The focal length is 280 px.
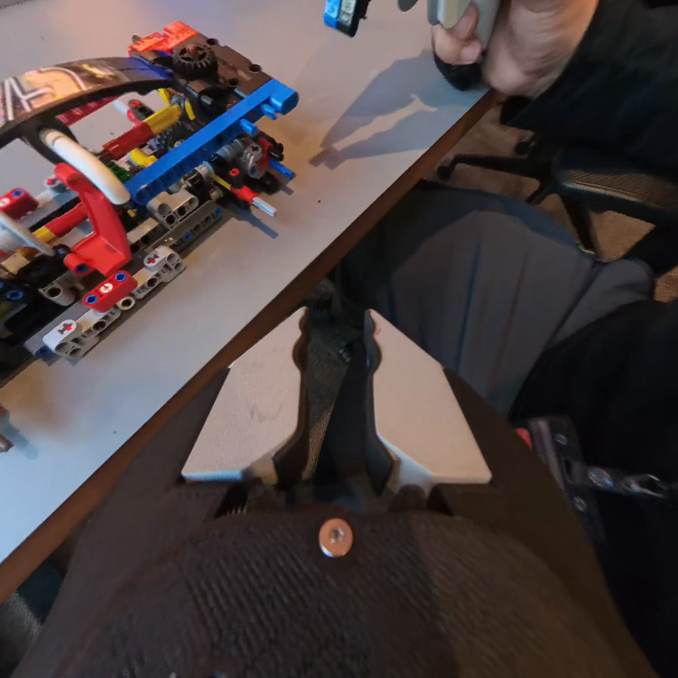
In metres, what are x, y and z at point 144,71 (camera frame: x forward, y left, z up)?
(0.135, 0.092, 0.127)

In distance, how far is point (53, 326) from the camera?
144 mm

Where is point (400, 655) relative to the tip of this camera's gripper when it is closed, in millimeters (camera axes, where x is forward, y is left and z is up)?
(-114, -9, -57)

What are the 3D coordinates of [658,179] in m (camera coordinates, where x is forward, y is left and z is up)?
(0.269, -0.302, 0.150)

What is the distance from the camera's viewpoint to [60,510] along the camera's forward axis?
0.12m

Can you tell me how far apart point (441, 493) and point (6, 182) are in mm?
288

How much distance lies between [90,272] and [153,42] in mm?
131

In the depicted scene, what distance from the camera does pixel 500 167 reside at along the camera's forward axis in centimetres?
100.3

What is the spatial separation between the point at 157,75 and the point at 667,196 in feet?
1.35

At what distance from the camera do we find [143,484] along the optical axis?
0.06 meters

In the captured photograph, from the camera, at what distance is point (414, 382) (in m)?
0.09

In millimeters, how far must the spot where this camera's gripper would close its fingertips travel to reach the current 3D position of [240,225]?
89

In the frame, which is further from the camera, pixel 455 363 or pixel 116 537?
pixel 455 363

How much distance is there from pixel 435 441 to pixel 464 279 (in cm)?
25.5

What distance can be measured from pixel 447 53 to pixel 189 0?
0.779 ft

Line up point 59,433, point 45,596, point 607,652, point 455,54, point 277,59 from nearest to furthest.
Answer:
point 607,652 < point 59,433 < point 455,54 < point 277,59 < point 45,596

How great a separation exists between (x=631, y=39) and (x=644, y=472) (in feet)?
0.96

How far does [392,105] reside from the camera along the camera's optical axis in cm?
22.7

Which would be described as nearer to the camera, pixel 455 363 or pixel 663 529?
pixel 663 529

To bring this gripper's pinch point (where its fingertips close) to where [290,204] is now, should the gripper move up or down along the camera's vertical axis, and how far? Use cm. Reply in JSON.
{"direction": "up", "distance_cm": 7.3}

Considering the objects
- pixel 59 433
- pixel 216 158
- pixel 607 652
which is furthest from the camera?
pixel 216 158

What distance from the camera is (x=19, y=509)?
122 millimetres

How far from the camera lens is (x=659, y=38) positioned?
0.652ft

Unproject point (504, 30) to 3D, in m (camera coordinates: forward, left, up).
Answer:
(0.199, -0.116, 0.216)

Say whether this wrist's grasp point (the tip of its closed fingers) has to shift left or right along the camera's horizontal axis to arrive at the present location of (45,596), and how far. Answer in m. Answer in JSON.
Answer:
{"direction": "left", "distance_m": 0.465}

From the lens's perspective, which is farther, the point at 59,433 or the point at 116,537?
the point at 59,433

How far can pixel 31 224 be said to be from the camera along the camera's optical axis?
151 mm
